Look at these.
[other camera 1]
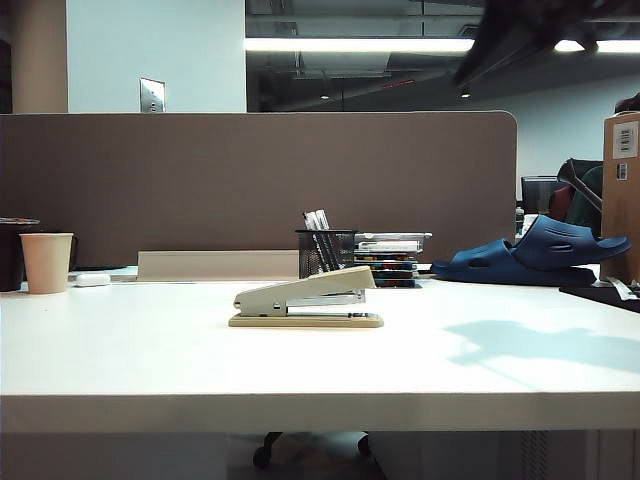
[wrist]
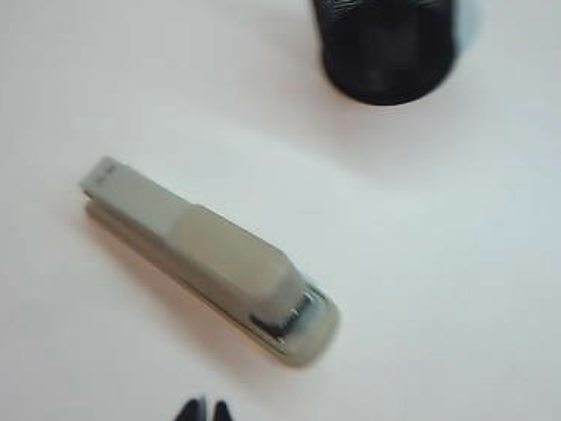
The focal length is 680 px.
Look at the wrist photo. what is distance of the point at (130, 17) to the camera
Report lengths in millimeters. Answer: 474 millimeters
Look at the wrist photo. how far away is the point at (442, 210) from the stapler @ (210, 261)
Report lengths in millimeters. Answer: 127 millimeters
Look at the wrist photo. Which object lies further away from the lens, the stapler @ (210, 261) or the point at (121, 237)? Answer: The point at (121, 237)
